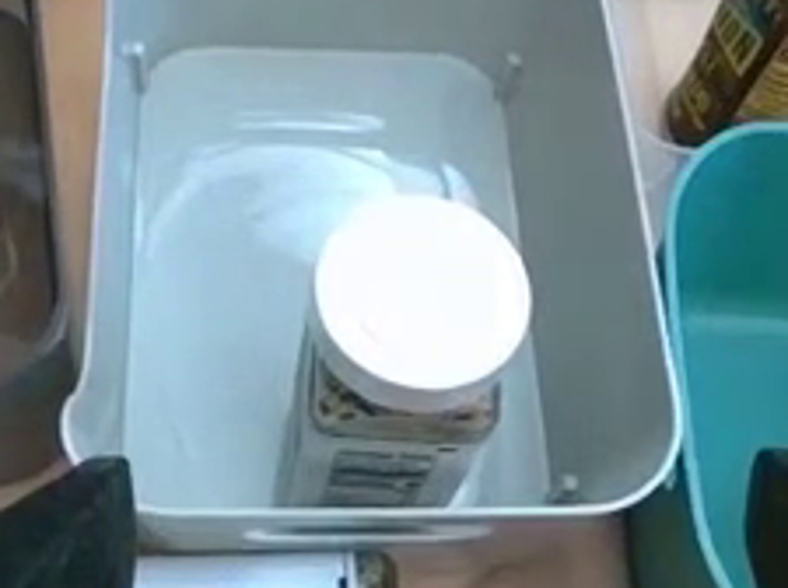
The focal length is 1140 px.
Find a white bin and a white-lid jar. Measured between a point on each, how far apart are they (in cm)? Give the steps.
White bin: pixel (337, 75), depth: about 39.3 cm
White-lid jar: pixel (422, 274), depth: about 23.5 cm
Gap in the image plane: about 7.8 cm
Depth gap = 39.3 - 23.5 = 15.8 cm
Distance = sqrt(gap in the image plane^2 + depth gap^2) = sqrt(7.8^2 + 15.8^2) = 17.6 cm
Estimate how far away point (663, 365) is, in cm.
26.8
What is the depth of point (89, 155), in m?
0.374
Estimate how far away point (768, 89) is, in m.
0.346
